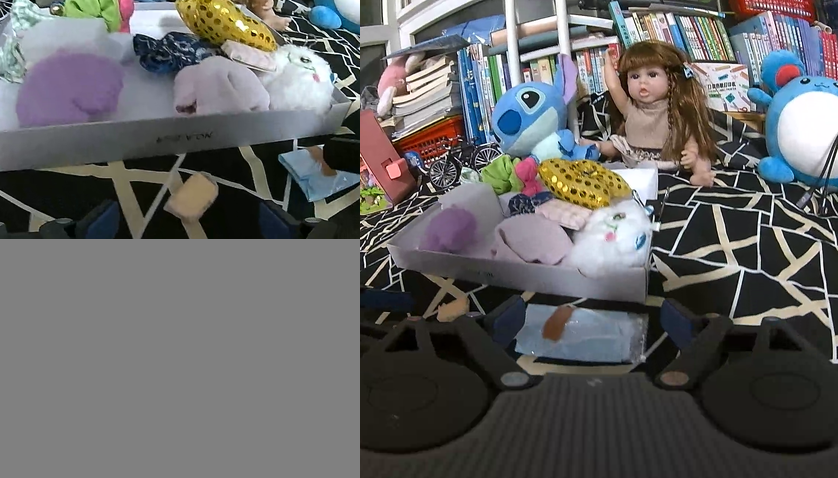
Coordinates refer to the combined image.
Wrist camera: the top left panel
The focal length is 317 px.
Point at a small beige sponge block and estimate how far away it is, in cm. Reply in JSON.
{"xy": [191, 201], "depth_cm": 18.0}
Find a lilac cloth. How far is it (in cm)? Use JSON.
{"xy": [219, 89], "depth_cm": 21.7}
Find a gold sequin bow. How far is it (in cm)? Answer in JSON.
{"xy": [226, 21], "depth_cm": 25.1}
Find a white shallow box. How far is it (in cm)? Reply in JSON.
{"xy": [151, 144], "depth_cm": 20.4}
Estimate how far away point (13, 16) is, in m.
0.261
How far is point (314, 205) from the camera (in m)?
0.196
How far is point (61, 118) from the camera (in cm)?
18.7
